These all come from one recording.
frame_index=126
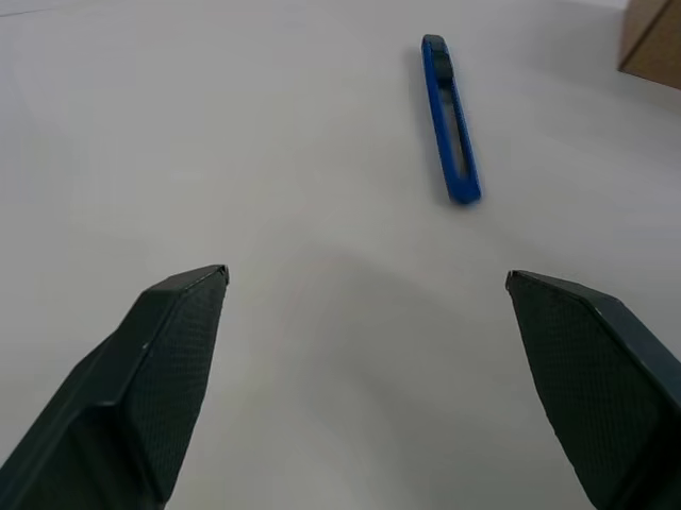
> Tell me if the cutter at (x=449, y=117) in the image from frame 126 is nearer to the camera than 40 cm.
yes
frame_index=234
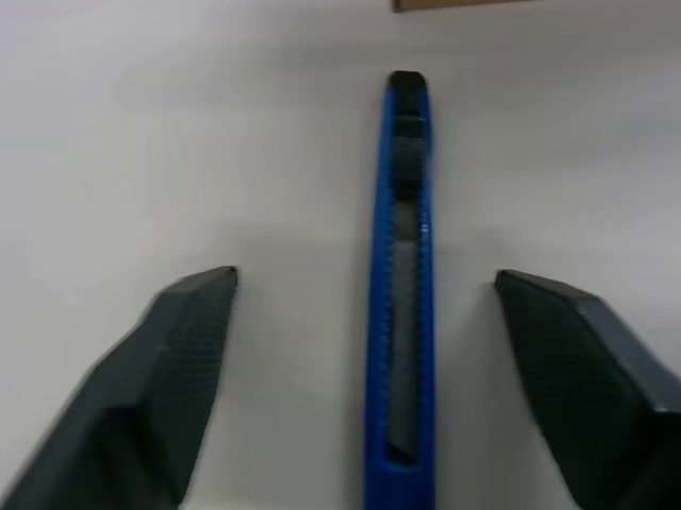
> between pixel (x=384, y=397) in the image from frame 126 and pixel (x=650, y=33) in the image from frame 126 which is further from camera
pixel (x=650, y=33) in the image from frame 126
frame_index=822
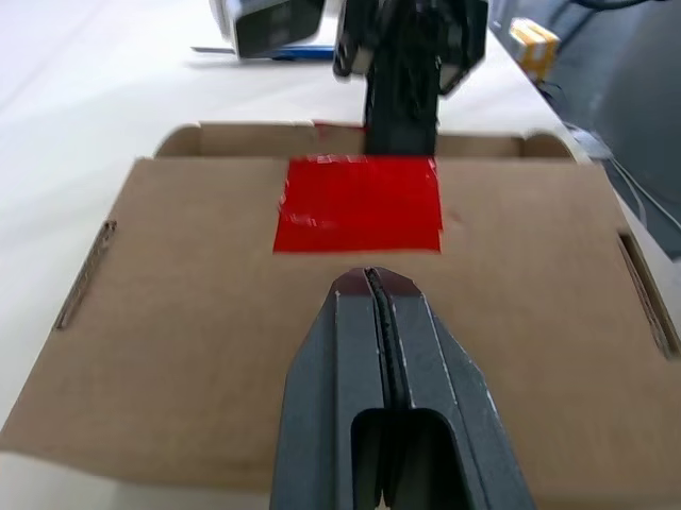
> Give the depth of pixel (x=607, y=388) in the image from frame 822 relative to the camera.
about 9.2 cm
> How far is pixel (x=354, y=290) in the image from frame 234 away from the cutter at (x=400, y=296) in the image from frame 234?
about 1.4 cm
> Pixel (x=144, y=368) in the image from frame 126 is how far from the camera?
about 6.1 cm
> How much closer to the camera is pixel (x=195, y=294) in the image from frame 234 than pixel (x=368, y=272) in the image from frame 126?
7.4 cm
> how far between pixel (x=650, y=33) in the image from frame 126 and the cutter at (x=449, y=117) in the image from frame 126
about 13.8 cm
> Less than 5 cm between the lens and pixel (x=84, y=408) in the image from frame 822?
no
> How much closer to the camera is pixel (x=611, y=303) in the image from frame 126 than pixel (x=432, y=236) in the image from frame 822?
4.6 cm
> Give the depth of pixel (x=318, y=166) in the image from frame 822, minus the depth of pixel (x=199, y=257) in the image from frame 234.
2.7 cm
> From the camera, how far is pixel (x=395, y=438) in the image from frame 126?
about 11.2 cm
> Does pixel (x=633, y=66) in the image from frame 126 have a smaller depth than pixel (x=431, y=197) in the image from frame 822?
no
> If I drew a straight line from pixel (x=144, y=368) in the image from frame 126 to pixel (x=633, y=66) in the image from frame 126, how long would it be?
about 29.6 cm
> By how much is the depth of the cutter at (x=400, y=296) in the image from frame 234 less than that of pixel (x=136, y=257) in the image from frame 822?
2.4 cm
